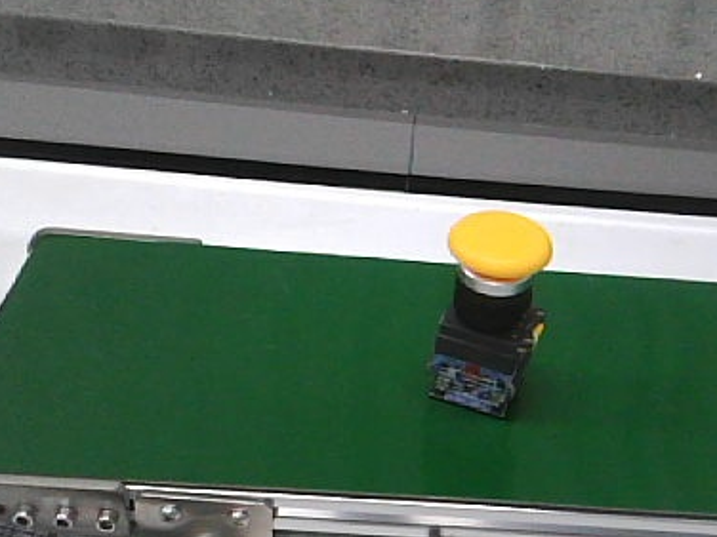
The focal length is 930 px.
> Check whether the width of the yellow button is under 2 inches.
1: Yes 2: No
1
